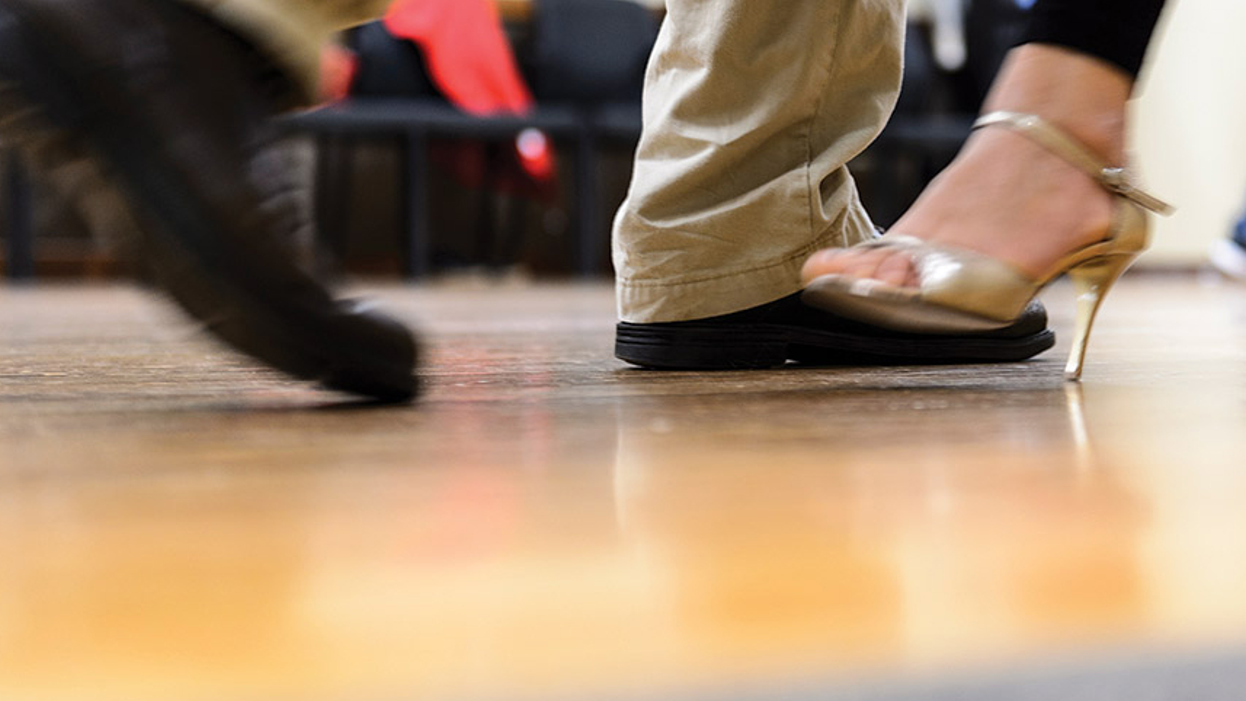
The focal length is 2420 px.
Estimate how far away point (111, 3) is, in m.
1.442
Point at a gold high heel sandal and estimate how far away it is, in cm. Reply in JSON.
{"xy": [993, 278], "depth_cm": 161.2}
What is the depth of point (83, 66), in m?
1.429
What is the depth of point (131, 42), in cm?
143.7
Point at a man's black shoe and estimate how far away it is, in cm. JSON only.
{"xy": [816, 342], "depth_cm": 177.7}
